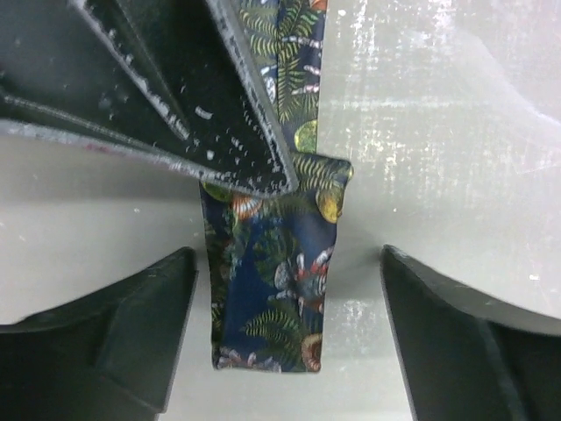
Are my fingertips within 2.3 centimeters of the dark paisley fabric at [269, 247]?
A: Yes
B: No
B
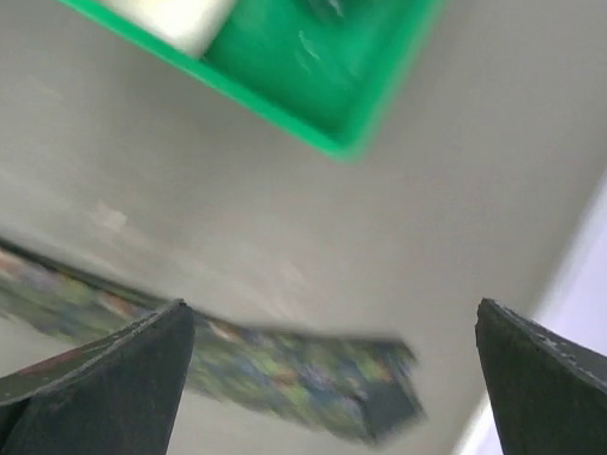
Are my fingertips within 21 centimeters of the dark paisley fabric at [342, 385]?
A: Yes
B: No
B
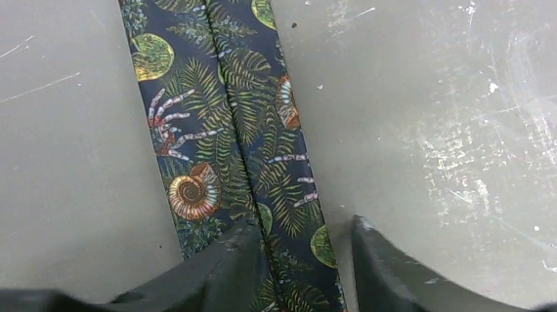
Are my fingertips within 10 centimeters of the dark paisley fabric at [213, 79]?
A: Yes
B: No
A
